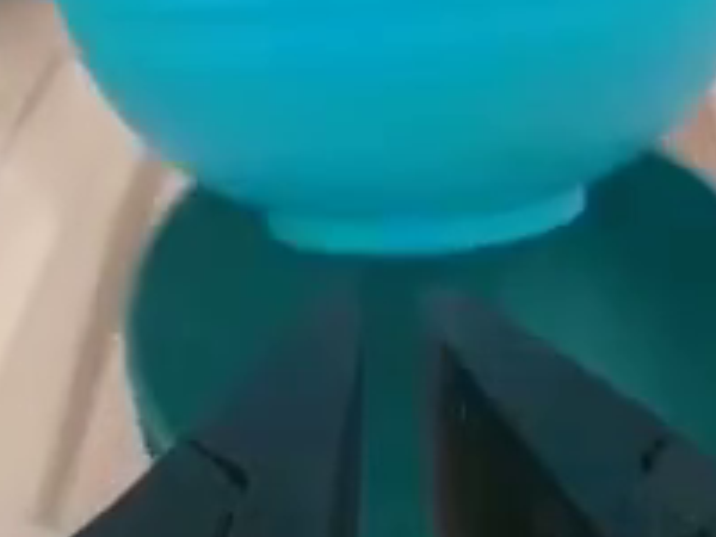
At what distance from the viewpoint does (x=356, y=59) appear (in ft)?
0.551

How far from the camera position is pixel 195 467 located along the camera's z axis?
70 millimetres

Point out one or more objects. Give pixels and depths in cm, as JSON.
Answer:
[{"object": "top stacked bowl", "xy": [431, 1], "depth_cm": 16.3}]

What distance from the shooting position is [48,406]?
1.421 feet

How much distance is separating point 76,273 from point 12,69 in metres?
0.170

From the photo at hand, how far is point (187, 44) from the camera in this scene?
0.176 m

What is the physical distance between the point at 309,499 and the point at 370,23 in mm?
109

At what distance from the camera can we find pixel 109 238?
49.8cm

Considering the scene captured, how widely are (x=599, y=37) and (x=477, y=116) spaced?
0.069 feet

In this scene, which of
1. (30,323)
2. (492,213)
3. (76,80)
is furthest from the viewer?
(76,80)

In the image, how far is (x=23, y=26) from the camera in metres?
0.628

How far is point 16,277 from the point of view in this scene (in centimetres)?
48.3

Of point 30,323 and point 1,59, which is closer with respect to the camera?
point 30,323

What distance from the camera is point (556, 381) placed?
0.285 ft

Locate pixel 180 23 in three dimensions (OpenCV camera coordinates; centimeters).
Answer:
(-2.7, -3.8, 17.4)

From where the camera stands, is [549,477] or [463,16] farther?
[463,16]

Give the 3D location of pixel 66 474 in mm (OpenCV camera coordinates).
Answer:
(-103, 71, 410)

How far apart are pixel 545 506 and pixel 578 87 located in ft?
0.357
